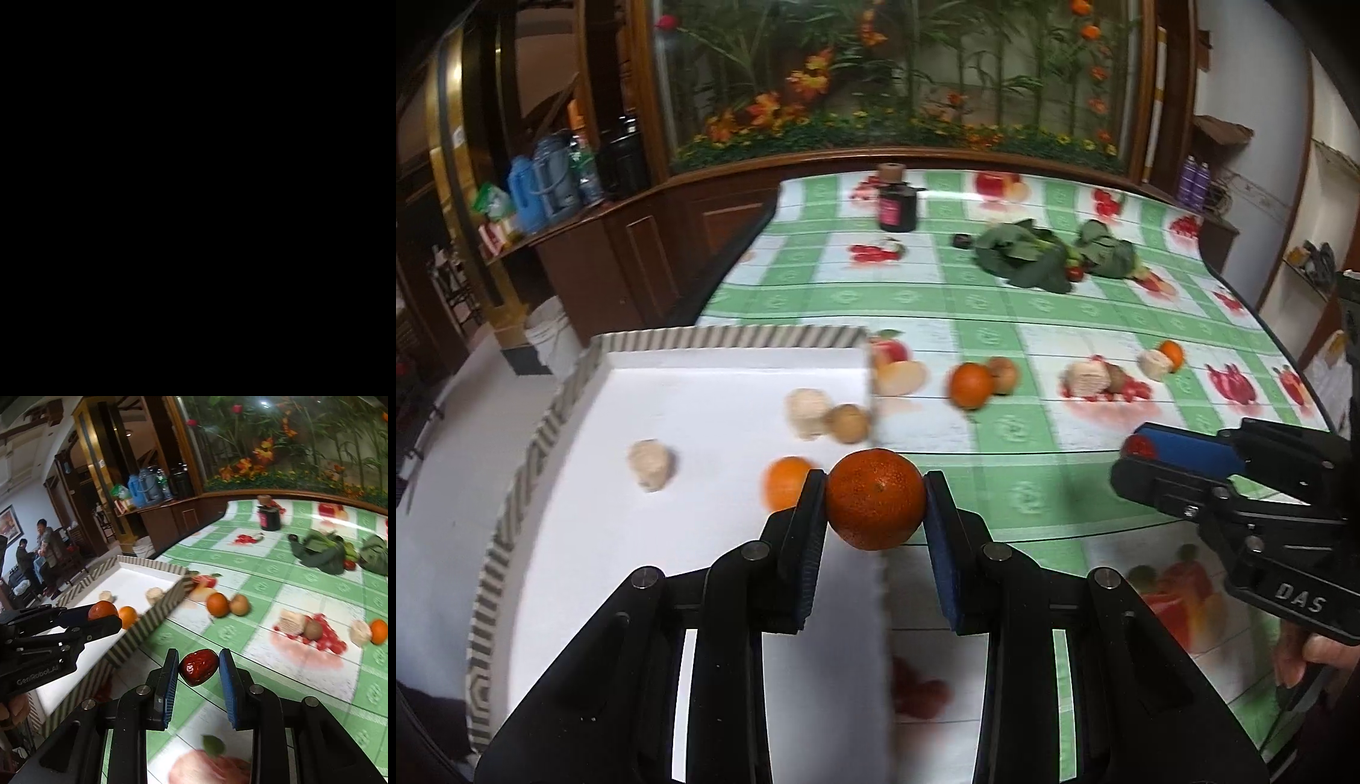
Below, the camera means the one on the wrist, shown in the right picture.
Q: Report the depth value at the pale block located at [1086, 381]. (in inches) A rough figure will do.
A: 10 in
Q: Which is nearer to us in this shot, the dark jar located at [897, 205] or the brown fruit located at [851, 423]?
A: the brown fruit
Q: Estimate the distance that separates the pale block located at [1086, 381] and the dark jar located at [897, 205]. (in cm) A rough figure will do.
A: 33 cm
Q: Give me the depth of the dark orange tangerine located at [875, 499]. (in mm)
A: 104 mm
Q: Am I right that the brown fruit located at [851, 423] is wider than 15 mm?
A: yes
